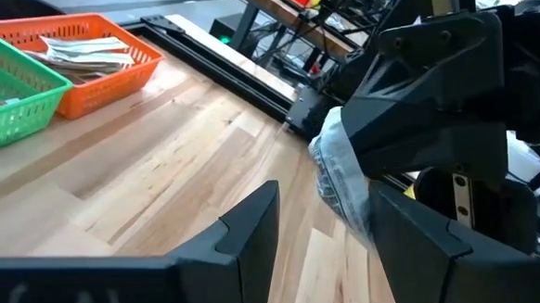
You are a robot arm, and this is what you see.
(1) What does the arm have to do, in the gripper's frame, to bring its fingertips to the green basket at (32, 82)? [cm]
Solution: Left by 26.9 centimeters, then up by 1.4 centimeters, then forward by 19.3 centimeters.
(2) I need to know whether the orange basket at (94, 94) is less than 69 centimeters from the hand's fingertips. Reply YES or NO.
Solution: YES.
